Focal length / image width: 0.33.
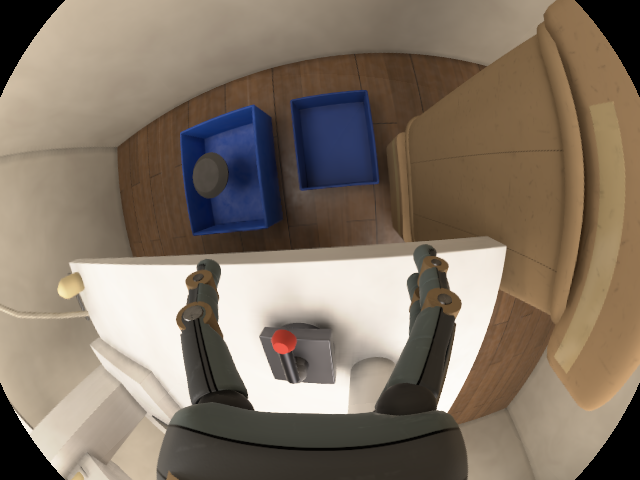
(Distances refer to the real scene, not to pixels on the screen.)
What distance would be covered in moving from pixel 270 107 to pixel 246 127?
155mm

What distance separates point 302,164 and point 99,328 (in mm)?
1159

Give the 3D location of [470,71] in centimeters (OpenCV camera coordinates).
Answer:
(78.9, -88.4, 64.8)

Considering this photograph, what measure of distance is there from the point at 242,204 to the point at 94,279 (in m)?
0.767

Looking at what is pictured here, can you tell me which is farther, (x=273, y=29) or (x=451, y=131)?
(x=273, y=29)

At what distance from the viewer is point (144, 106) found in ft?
2.439

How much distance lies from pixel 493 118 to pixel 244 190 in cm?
101.5

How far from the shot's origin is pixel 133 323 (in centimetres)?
36.2

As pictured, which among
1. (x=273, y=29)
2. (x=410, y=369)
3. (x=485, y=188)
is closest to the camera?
(x=410, y=369)

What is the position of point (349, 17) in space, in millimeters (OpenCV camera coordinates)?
(110, -829, 465)

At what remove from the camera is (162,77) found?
57.9cm

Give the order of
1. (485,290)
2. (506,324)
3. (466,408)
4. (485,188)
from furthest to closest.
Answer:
(466,408)
(506,324)
(485,188)
(485,290)

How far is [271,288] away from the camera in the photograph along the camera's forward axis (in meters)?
0.255

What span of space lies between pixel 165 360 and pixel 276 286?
0.441 m

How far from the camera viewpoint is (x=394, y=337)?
250mm

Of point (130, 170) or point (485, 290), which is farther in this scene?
point (130, 170)

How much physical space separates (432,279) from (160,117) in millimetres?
1636

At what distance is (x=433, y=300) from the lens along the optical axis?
2.64 inches

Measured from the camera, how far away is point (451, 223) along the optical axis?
16.03 inches

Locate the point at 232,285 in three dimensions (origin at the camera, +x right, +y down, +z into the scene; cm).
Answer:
(-11.8, 6.1, 26.4)

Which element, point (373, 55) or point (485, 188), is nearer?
point (485, 188)

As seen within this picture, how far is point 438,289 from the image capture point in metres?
0.072

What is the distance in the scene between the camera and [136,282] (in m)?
0.310
